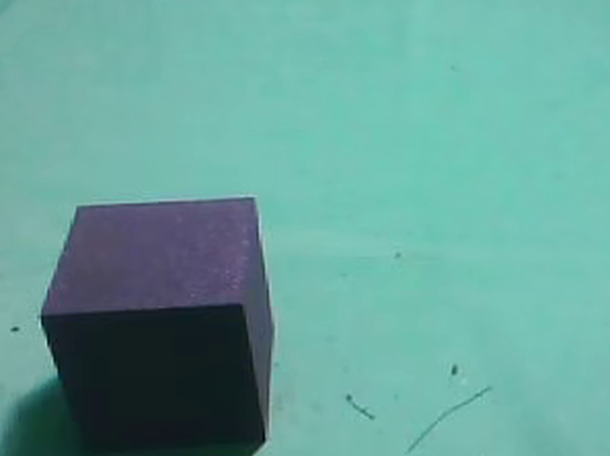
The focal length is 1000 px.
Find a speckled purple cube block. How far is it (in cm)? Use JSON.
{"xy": [157, 321], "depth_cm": 28.1}
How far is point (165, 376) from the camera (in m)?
0.294
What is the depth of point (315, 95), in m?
0.500
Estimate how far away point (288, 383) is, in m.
0.335
